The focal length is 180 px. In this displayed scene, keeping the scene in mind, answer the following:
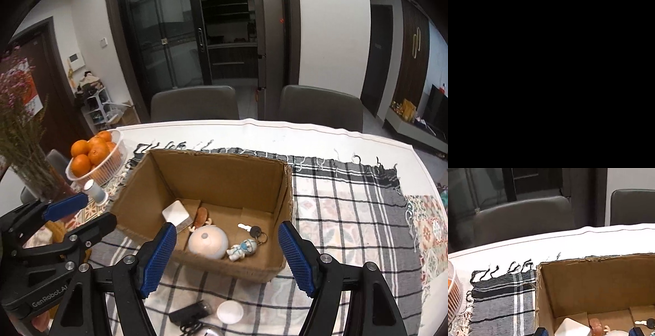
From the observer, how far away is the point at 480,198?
1461 millimetres

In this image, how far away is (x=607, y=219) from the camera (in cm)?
153.6

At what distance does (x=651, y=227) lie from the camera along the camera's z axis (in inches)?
24.04

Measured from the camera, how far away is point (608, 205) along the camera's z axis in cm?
146.1

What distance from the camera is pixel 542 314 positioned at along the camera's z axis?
0.224 meters

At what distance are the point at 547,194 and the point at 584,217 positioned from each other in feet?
4.770

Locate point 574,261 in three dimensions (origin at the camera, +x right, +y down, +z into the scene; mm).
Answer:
(34, 14, 267)

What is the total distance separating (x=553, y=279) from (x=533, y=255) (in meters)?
0.269

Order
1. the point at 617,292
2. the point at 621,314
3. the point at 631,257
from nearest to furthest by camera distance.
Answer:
the point at 631,257 → the point at 617,292 → the point at 621,314

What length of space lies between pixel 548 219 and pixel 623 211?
0.291m

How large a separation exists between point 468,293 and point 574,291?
318mm

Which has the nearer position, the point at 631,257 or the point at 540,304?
the point at 540,304

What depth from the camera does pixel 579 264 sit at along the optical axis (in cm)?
26.8

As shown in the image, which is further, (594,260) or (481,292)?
(481,292)

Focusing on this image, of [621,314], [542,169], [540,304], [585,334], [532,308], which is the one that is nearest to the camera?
[540,304]

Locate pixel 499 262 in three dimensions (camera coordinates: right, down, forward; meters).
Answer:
(-0.161, 0.027, 0.547)

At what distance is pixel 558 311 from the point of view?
1.106ft

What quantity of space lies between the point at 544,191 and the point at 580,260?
307.9 centimetres

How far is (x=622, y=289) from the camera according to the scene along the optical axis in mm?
302

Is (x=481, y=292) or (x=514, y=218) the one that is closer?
(x=481, y=292)

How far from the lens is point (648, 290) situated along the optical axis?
0.304m

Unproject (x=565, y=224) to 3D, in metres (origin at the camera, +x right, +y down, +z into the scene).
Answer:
(0.049, -0.097, 0.644)

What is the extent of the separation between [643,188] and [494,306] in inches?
57.90
